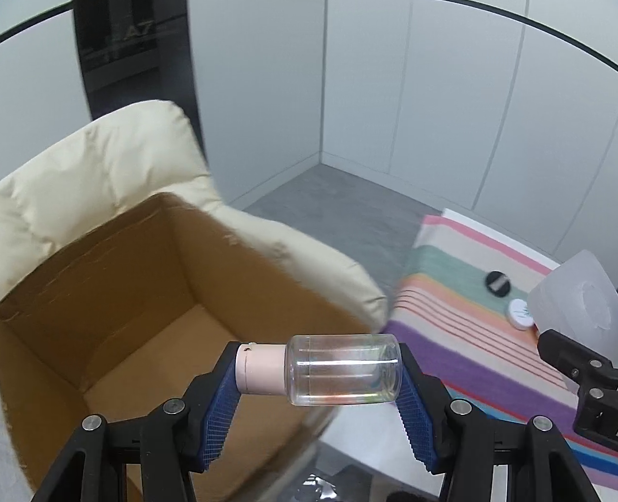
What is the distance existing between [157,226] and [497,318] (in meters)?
0.52

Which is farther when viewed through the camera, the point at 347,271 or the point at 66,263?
the point at 347,271

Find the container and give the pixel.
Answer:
(583, 305)

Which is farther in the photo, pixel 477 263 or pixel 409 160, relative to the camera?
pixel 409 160

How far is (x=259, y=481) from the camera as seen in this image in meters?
0.15

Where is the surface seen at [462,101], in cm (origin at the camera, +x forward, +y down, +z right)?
(101.6, -64.3, 63.5)

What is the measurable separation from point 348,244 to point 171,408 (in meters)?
1.16

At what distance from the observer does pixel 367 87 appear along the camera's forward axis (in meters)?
1.26

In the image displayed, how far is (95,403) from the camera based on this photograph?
1.026ft

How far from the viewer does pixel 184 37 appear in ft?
2.34

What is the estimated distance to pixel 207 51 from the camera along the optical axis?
0.81 metres

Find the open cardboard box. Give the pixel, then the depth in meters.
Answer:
(134, 334), 0.384 meters

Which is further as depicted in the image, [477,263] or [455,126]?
[455,126]

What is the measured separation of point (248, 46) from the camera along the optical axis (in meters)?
0.93

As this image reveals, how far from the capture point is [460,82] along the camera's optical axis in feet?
3.17

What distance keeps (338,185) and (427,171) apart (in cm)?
47.2

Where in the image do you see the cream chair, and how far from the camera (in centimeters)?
[76, 190], 36.9 centimeters

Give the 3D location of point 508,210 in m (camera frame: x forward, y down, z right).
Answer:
(1.134, -0.204, 0.916)

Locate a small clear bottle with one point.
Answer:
[344,370]

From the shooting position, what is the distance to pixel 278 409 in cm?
33.6

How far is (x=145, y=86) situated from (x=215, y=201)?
249.6cm
